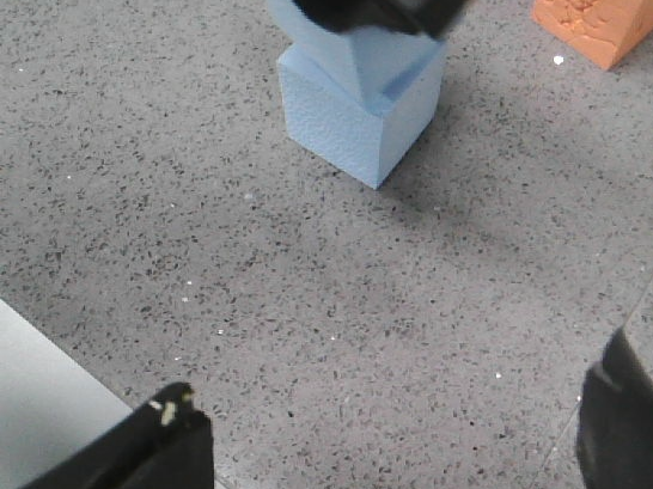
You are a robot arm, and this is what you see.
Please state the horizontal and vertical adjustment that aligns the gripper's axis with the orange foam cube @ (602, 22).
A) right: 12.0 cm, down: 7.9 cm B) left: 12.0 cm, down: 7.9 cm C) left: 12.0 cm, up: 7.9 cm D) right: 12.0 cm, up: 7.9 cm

D

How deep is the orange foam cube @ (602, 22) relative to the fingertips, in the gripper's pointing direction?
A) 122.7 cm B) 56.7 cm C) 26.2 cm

C

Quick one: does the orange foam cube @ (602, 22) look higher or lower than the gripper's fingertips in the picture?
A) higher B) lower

A

